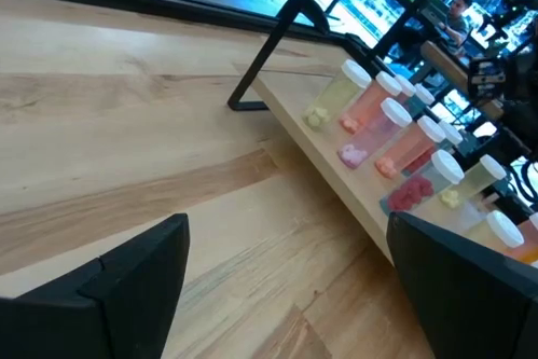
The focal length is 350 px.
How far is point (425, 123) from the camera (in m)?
0.297
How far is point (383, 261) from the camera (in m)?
0.315
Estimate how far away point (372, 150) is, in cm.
29.5
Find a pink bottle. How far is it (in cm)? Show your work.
Position in the image: (390, 121)
Endpoints: (345, 163), (401, 107)
Size in the image = sqrt((401 - 345)**2 + (163 - 107)**2) = 79 px
Real size ~ 6.3 cm
Depth = focal length * real size / size in the image = 350 * 6.3 / 79 = 27.9 cm
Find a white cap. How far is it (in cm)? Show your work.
Position in the image: (449, 168)
Endpoints: (434, 153), (461, 179)
Size in the image = sqrt((461 - 434)**2 + (179 - 153)**2) = 37 px
Real size ~ 2.6 cm
Depth = focal length * real size / size in the image = 350 * 2.6 / 37 = 24.6 cm
